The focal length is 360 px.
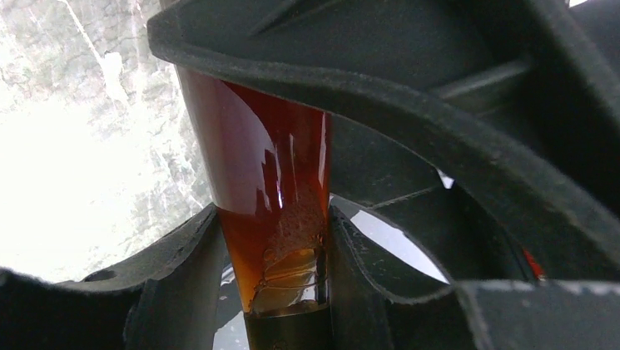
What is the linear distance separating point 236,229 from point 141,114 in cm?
15.3

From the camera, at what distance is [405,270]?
0.267 ft

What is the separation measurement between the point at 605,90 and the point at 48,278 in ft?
0.964

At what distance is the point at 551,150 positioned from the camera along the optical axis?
62mm

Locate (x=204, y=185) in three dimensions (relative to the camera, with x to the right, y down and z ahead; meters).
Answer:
(-0.085, 0.009, 0.284)

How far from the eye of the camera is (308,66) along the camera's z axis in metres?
0.080

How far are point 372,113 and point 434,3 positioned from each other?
0.029 meters

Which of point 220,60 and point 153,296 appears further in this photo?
point 220,60

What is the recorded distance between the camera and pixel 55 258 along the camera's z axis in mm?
231

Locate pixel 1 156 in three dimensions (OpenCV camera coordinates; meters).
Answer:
(-0.176, -0.010, 0.194)

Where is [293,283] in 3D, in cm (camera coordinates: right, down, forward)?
(-0.6, 3.8, 12.5)

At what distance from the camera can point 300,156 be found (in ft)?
0.380

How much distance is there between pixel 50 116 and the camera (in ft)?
0.664

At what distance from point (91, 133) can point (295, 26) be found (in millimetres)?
191

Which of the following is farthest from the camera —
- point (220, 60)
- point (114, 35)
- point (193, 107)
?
point (114, 35)

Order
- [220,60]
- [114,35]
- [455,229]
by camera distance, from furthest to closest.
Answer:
1. [114,35]
2. [455,229]
3. [220,60]

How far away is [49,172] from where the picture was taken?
0.695 feet

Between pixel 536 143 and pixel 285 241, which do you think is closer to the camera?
pixel 536 143

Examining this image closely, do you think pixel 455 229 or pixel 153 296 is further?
pixel 455 229

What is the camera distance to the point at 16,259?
216 millimetres

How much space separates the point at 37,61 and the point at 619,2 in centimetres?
24.9

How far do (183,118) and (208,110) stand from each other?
0.517ft

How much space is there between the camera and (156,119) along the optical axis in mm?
242
